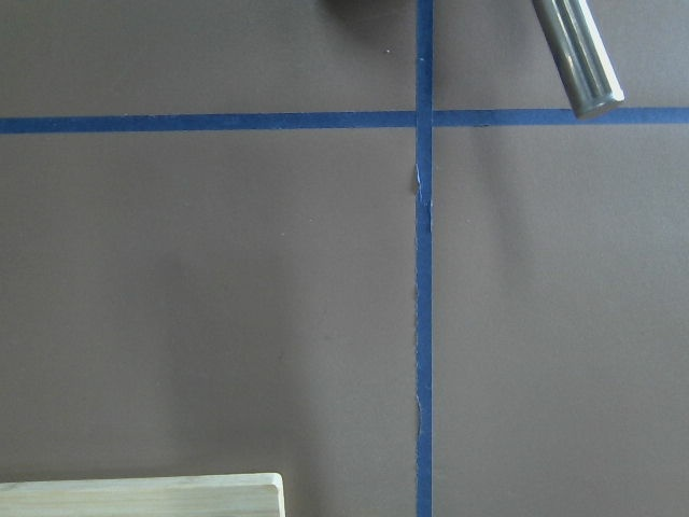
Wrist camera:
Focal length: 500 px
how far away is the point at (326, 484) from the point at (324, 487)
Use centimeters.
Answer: 0.3 cm
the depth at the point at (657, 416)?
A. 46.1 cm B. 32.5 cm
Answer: B
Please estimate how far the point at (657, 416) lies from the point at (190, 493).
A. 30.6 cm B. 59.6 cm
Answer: A
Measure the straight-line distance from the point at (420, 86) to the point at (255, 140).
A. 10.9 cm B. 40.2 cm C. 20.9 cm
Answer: A
